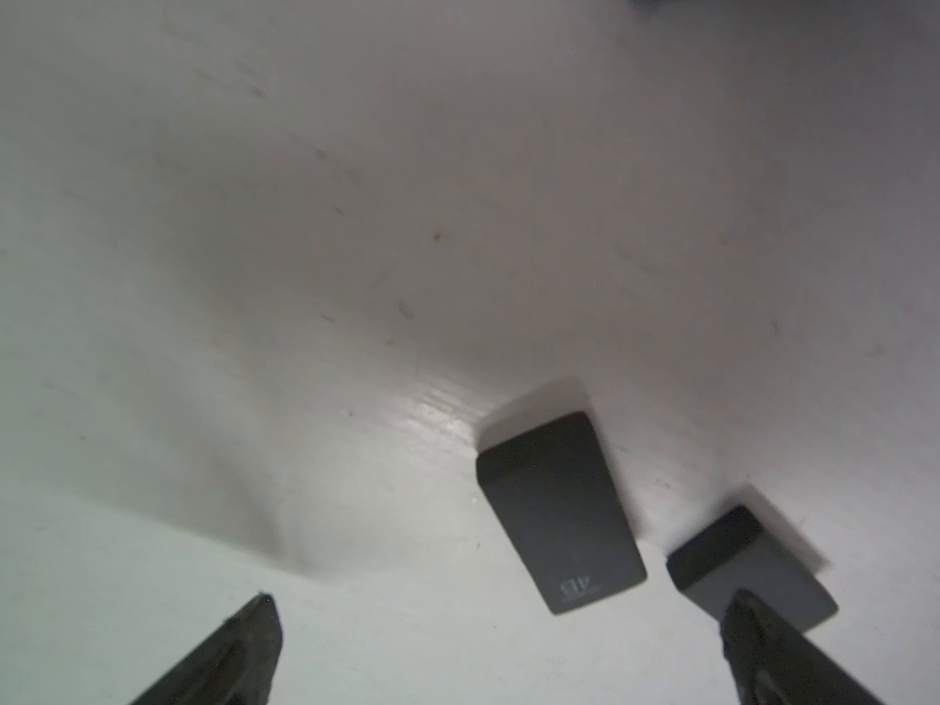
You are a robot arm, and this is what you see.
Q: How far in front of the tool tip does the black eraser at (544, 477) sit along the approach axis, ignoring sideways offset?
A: 9mm.
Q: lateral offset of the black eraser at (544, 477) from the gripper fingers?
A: Right: 8mm.
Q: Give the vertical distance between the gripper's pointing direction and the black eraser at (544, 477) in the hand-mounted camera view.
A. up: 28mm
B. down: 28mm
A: A.
